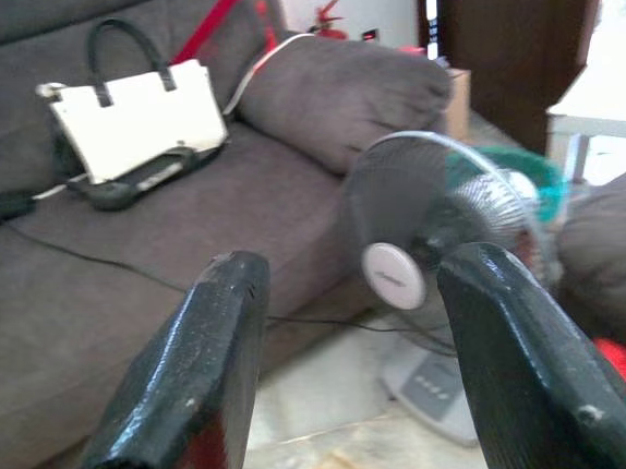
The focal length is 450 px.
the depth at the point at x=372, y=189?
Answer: 618 mm
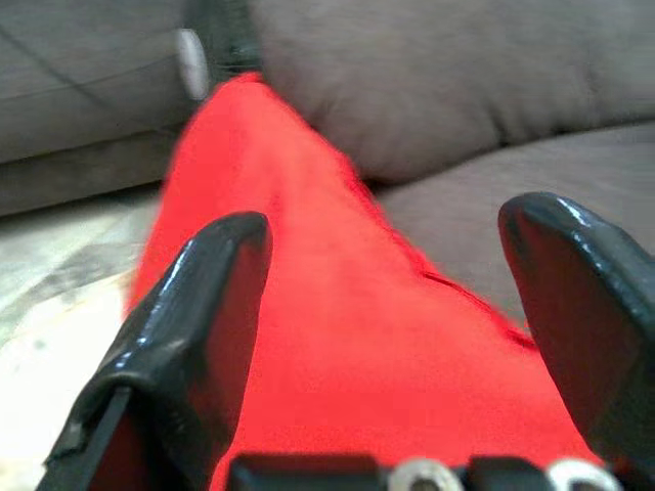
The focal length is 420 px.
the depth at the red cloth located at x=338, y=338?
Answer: 192 mm
